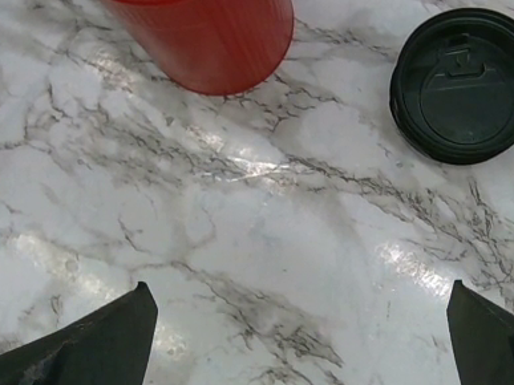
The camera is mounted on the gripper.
How far away along the pointing direction is the black lid from the gripper fingertips? Answer in a sentence.
The black lid lies ahead of the gripper tips, along the gripper axis, by 7.9 inches.
My fingers vs the black lid: how far apart, left to right? Answer in a sentence.
To line the gripper up with the black lid, it needs to move 4.0 inches to the right.
